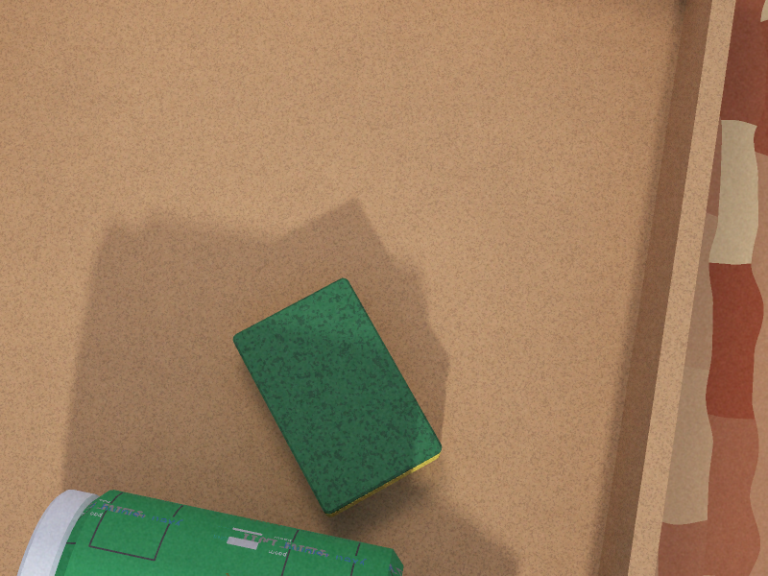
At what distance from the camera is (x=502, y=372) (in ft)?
1.883

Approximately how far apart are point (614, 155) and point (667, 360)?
5.64 inches

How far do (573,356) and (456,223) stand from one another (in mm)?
90

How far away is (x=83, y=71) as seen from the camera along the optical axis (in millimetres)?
618

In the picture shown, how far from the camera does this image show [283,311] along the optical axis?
1.827 ft

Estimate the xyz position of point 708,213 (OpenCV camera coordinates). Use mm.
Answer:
(167, -38, 599)

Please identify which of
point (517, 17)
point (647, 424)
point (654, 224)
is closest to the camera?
point (647, 424)

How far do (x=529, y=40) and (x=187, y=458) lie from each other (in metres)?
0.281

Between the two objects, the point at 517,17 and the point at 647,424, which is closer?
the point at 647,424

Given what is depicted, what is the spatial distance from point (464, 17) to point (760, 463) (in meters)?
0.275

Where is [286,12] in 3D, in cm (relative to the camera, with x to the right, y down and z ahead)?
(-5.2, -14.8, 62.7)

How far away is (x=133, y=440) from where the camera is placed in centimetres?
56.6

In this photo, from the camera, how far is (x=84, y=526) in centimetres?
47.6

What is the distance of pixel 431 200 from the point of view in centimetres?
59.8

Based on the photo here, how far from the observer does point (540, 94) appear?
614mm

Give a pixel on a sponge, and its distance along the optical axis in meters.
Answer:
[337, 396], 0.546 meters

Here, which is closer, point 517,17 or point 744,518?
point 744,518

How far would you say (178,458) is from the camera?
56.3cm
